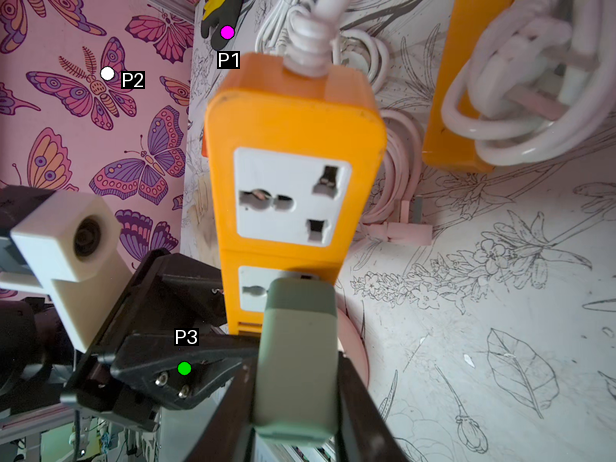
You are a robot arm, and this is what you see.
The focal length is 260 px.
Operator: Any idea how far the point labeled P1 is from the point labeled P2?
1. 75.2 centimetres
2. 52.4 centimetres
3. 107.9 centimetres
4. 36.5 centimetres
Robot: 4. 36.5 centimetres
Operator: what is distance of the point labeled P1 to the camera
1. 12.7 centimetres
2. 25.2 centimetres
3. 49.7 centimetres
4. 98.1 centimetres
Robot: 3. 49.7 centimetres
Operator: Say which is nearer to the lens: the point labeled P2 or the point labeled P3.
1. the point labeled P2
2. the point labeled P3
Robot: 2. the point labeled P3
